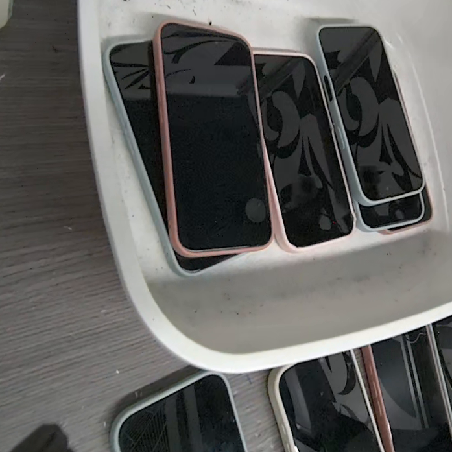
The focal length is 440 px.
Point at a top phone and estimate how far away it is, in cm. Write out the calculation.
Position in the image: (383, 165)
Endpoints: (351, 26), (390, 200)
Size in pixels = √((390 − 351)² + (200 − 26)²) = 178 px
Real size ≈ 14.7 cm
Distance = focal length × real size / size in pixels = 440 × 14.7 / 178 = 36.3 cm
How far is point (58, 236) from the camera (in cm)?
24.9
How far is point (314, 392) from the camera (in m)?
0.309
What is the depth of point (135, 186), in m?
0.274
